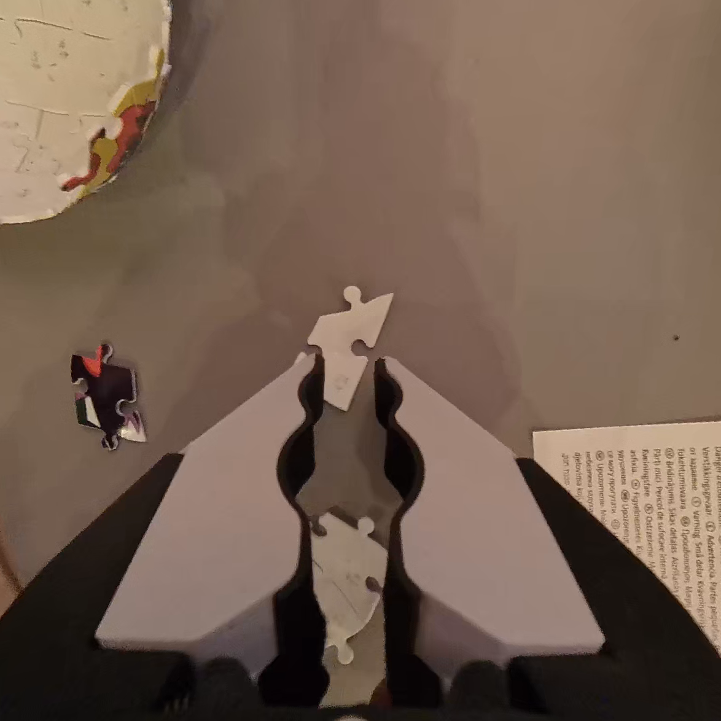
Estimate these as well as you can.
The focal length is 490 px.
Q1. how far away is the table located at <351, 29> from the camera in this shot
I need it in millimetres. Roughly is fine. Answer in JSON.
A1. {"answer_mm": 170}

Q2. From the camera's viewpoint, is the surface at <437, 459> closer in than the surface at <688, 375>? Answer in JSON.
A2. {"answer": true}

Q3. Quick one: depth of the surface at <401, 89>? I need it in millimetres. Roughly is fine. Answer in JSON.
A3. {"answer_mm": 166}

